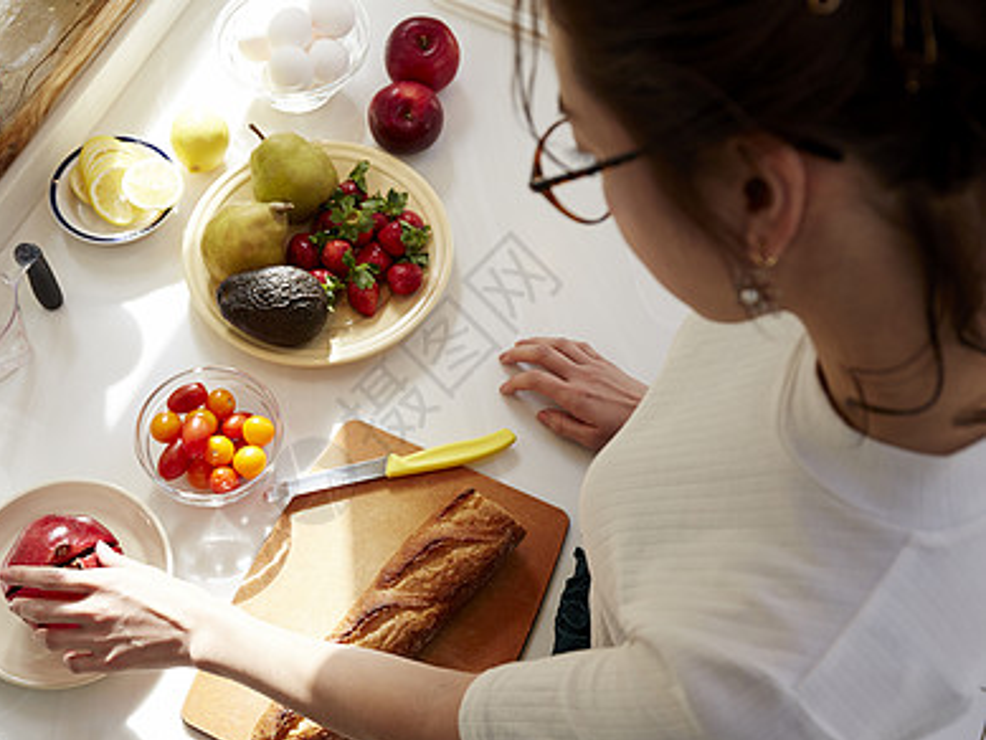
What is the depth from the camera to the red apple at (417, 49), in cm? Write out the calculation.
Edge pixels: (435, 17), (435, 92)
Actual size across the line of sight ≈ 9.9 cm
Size in the image = 92 - 17 = 75 px
Focal length ≈ 1030 px
Depth = focal length · actual size / size in the image = 1030 · 9.9 / 75 = 136.0 cm
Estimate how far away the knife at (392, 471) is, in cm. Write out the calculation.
Edge pixels: (268, 496), (515, 440)
Actual size across the line of sight ≈ 28.5 cm
Size in the image = √((515 - 268)² + (496 - 440)²) = 253 px
Depth = focal length · actual size / size in the image = 1030 · 28.5 / 253 = 116.0 cm
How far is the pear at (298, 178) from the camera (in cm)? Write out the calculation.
Edge pixels: (252, 150), (329, 198)
Actual size across the line of sight ≈ 11.0 cm
Size in the image = √((329 - 252)² + (198 - 150)²) = 91 px
Depth = focal length · actual size / size in the image = 1030 · 11.0 / 91 = 124.5 cm
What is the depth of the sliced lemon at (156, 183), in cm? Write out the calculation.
Edge pixels: (121, 183), (184, 183)
Actual size across the line of sight ≈ 7.8 cm
Size in the image = 184 - 121 = 63 px
Depth = focal length · actual size / size in the image = 1030 · 7.8 / 63 = 127.5 cm
